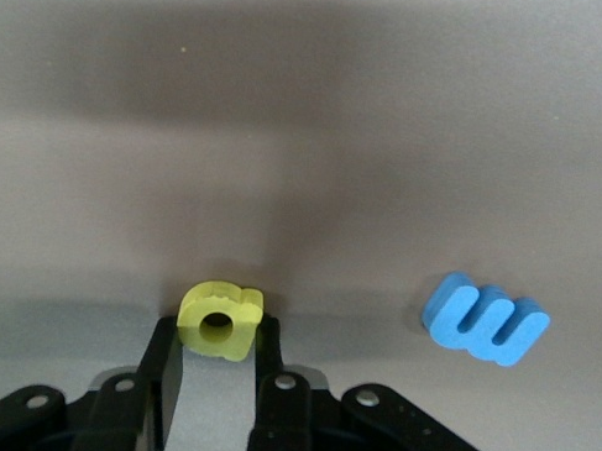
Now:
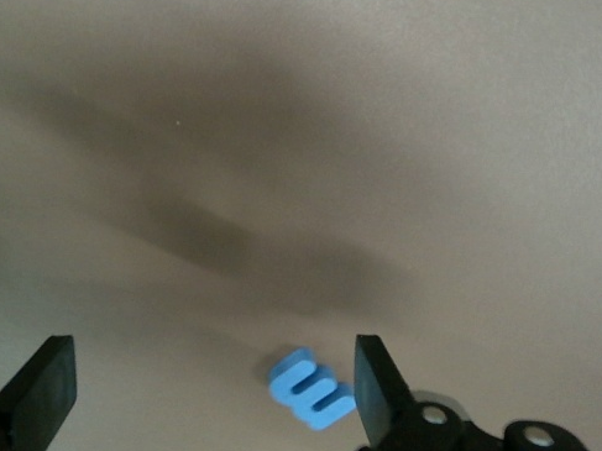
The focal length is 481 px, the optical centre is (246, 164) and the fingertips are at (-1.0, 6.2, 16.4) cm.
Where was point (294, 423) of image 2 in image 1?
[478, 366]
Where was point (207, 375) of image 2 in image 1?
[348, 343]
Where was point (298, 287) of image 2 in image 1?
[417, 199]
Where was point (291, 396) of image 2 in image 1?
[460, 335]
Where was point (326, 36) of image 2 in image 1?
out of view
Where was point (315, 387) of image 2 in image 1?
[487, 315]
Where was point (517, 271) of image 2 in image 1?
out of view
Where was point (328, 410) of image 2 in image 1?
[514, 339]
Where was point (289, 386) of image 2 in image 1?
[454, 324]
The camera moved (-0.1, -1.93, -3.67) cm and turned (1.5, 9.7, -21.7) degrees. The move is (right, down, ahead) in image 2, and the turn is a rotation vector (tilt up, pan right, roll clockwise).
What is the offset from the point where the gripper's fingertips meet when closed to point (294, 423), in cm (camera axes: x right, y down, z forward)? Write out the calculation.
In image 1: (478, 366)
Lens distortion: small
Corrected for the turn = (478, 366) rotated by (-1.5, -9.7, 21.7) degrees = (301, 425)
Parallax in x = 301 - 294 = 7 px, too small to triangulate
Depth ≈ 21.4 cm
Right of the camera = (x - centre x) · depth / focal length = (294 - 246) · 21.4 / 481 = 2.1 cm
Down from the camera = (y - centre y) · depth / focal length = (423 - 164) · 21.4 / 481 = 11.5 cm
From the fingertips = (right, down, depth) - fingertips = (2.1, 11.5, 21.4) - (-1.0, 6.2, 16.4) = (3.1, 5.3, 5.0) cm
Between the fingers? no
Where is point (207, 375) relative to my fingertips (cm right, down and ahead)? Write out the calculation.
In image 1: (348, 343)
Lens distortion: small, but the shift is too small to rely on once the turn is undone
Depth ≈ 20.1 cm
Right of the camera = (x - centre x) · depth / focal length = (207 - 246) · 20.1 / 481 = -1.6 cm
Down from the camera = (y - centre y) · depth / focal length = (375 - 164) · 20.1 / 481 = 8.8 cm
From the fingertips = (right, down, depth) - fingertips = (-1.6, 8.8, 20.1) - (-1.0, 6.2, 16.4) = (-0.6, 2.6, 3.7) cm
Between the fingers? no
